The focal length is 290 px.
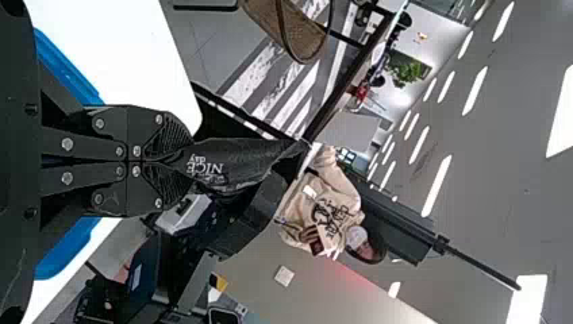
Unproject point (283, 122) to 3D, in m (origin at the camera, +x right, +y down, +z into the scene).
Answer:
(-0.059, -0.603, 4.560)

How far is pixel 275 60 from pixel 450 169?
355.9 cm

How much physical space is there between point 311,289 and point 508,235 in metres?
1.895

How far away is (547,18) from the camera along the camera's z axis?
452.0 cm

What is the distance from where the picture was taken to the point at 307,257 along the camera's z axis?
2.465 metres

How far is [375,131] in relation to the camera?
54.61 inches

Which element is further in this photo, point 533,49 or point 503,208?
point 533,49

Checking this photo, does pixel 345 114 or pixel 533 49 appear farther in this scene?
pixel 533 49

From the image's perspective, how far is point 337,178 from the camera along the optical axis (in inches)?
71.65

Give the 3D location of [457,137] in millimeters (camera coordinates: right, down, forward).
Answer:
(3135, -440, 5343)

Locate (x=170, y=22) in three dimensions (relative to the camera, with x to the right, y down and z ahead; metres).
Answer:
(-0.610, -0.732, 1.529)

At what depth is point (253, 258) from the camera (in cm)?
242.2

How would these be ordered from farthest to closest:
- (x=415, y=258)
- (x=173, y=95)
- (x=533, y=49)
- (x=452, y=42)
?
(x=452, y=42) > (x=533, y=49) > (x=415, y=258) > (x=173, y=95)

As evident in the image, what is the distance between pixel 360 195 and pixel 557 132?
7.264ft

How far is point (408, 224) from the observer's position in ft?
6.074

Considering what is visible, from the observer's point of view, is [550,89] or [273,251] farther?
[550,89]

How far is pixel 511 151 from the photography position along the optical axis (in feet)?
11.104

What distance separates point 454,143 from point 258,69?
13.772 feet

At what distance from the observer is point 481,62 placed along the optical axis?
642.8 cm

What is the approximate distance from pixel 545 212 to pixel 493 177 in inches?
44.40

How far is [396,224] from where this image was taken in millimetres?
1884

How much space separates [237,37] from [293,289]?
6.588ft

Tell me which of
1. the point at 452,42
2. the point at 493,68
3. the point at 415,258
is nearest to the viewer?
the point at 415,258
